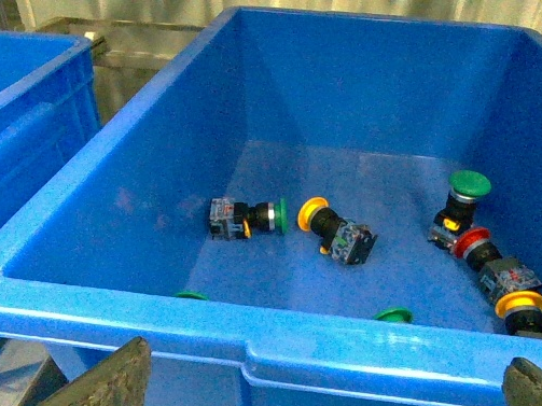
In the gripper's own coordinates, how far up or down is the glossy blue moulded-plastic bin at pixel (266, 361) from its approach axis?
Down: 2.8 cm

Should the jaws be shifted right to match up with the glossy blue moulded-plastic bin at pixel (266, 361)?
No

